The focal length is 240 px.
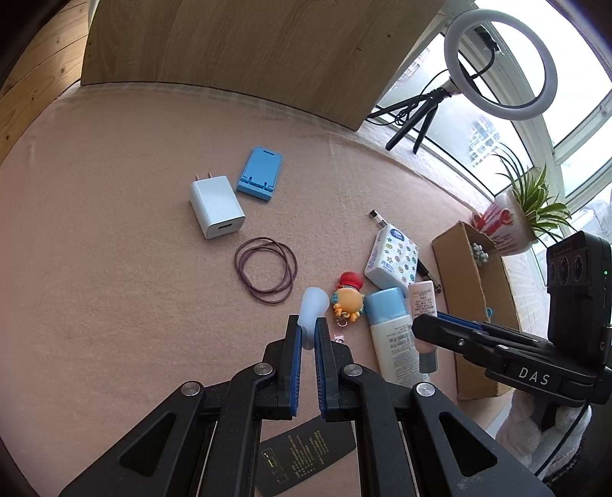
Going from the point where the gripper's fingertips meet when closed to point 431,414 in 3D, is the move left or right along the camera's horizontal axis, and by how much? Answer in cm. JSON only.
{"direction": "right", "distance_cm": 3.8}

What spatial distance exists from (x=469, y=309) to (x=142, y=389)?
35.8 cm

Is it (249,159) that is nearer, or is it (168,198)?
(168,198)

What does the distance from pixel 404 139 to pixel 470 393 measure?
59.5 cm

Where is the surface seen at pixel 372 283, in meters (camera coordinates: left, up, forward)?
(-0.070, -0.025, 0.244)

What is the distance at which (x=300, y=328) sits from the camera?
0.351 ft

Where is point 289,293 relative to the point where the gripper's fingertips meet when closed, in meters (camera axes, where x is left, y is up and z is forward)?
(0.015, 0.007, 0.064)

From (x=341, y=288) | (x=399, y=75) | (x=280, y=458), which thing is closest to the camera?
(x=280, y=458)

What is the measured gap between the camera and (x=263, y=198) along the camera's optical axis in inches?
8.88

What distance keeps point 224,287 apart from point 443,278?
0.983ft

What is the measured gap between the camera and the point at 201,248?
0.178m

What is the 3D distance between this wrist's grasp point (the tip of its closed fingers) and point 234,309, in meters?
0.068

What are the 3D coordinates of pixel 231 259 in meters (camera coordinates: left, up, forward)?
(0.062, 0.001, 0.187)

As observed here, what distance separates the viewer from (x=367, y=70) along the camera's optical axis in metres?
0.300

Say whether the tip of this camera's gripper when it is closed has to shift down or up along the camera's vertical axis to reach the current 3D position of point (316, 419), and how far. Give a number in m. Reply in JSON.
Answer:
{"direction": "down", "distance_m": 0.092}

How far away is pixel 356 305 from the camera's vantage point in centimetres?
20.2

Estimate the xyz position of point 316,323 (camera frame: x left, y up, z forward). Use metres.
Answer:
(-0.004, -0.030, 0.110)

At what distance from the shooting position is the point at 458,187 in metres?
0.598

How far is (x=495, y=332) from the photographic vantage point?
0.464ft

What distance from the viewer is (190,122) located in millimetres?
232

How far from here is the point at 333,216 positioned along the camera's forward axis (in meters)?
0.262

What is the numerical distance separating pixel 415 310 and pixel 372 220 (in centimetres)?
16.7

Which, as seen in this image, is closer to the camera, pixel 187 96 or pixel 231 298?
pixel 231 298

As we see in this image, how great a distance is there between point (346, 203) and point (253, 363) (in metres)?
0.212

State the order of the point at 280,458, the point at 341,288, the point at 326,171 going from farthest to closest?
the point at 326,171, the point at 341,288, the point at 280,458

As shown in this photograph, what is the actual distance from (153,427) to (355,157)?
0.394m

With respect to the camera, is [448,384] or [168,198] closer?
[168,198]
